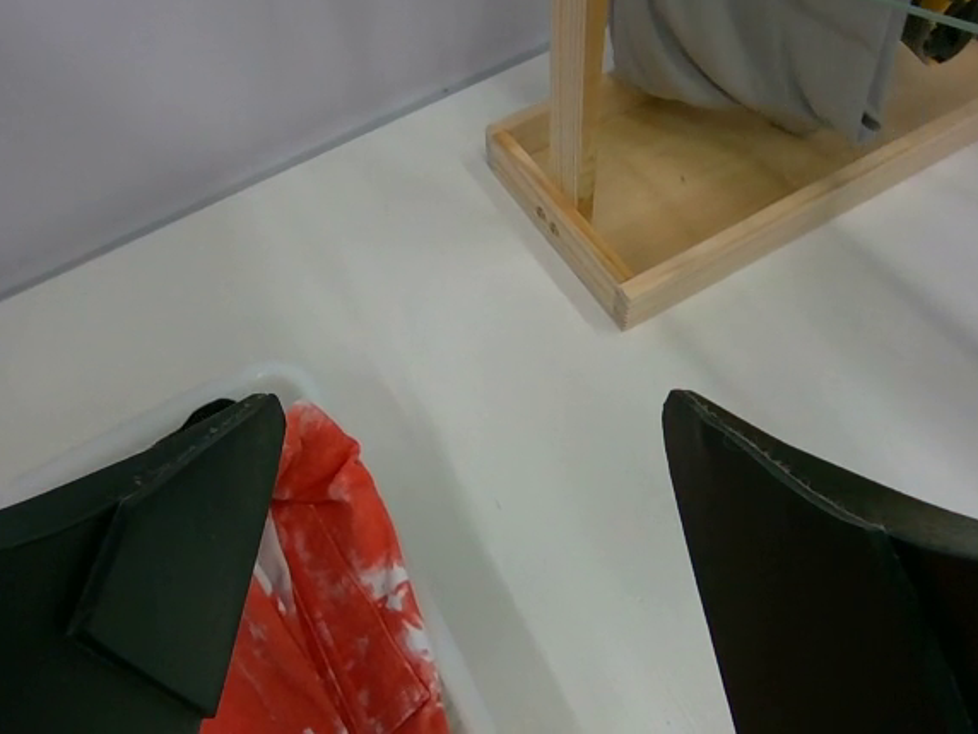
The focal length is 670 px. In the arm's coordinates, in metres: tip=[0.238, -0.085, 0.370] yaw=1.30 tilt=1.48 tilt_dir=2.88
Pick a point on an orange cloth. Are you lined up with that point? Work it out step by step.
Orange cloth: pixel (329, 661)
Going straight down, the gripper lands at: (529, 660)
Offset right in the picture ≈ -0.103 m
Offset up in the picture ≈ -0.015 m
Picture right, in the arm's axes = (cos(yaw), sin(yaw)) = (cos(1.30), sin(1.30)) = (0.267, 0.964)
Picture up, in the arm's axes = (-sin(yaw), cos(yaw)) = (-0.964, 0.267)
Move = offset right * picture right + offset up * picture up = -0.103 * (0.267, 0.964) + (-0.015) * (-0.964, 0.267) = (-0.013, -0.103) m
Target = tip + move = (0.238, -0.085) + (-0.013, -0.103) = (0.225, -0.188) m
Length of the move = sqrt((-0.013)^2 + (-0.103)^2) = 0.104 m
Lined up (within 0.02 m)? 0.104 >= 0.02, so no
